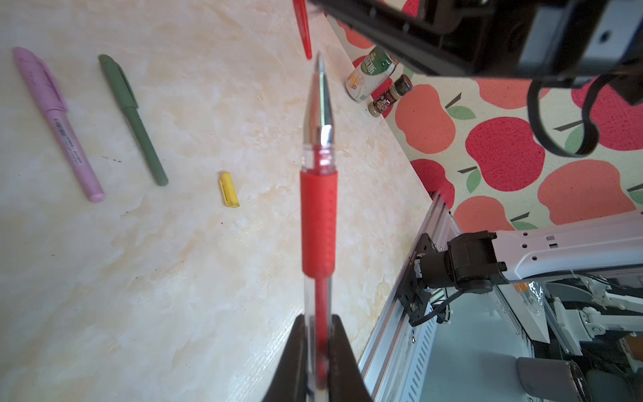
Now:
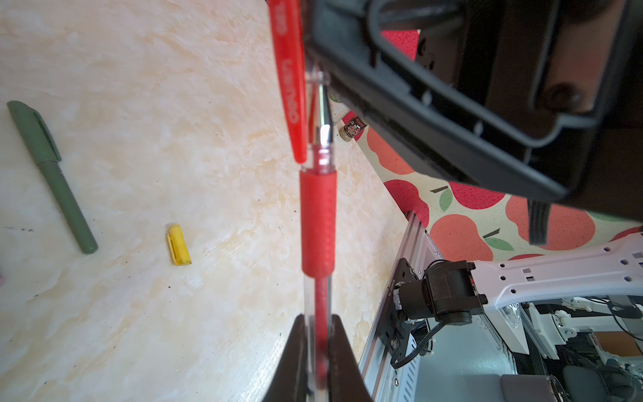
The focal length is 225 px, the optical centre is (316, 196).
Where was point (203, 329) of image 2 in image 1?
[249, 261]
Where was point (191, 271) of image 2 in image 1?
[238, 213]
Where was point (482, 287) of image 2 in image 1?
[501, 256]
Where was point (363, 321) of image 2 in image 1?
[384, 282]
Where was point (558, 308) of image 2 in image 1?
[587, 305]
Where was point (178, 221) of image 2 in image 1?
[228, 170]
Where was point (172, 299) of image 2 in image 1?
[225, 233]
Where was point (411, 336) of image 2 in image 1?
[429, 304]
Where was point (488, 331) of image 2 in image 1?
[508, 315]
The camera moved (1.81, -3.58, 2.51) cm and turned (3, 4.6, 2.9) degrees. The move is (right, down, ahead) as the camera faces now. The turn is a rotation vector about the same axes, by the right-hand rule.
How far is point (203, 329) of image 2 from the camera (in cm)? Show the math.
Match in image 1: (249, 261)
Lens distortion: small, but non-square pixels can throw off triangulation
Depth ≈ 22.6 cm
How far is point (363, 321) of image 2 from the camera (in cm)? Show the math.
Match in image 1: (384, 282)
Lens distortion: small, but non-square pixels can throw off triangulation
Depth ≈ 37.2 cm
